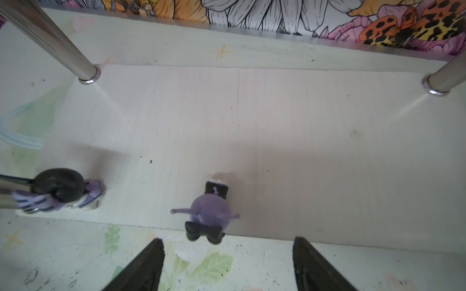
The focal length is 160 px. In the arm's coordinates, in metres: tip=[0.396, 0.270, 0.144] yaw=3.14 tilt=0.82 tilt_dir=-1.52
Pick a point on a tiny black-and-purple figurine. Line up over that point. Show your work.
Tiny black-and-purple figurine: at (209, 212)
Spot straight below the gripper: (231, 235)
Error right in the picture: about -0.016 m
Error up in the picture: about 0.018 m
Picture right, in the arm's axes = (cos(yaw), sin(yaw)) = (cos(3.14), sin(3.14)) = (-1.000, 0.002)
Picture up, in the arm's axes = (-sin(yaw), cos(yaw)) = (-0.002, -1.000)
Move = error right * picture right + error up * picture up = -0.016 * (-1.000, 0.002) + 0.018 * (-0.002, -1.000) = (0.016, -0.018) m
New position = tip + move = (0.396, 0.270) + (0.016, -0.018) = (0.412, 0.252) m
Distance to move = sqrt(0.016^2 + (-0.018)^2) = 0.024 m
Lined up already (within 0.02 m)? 0.024 >= 0.02, so no
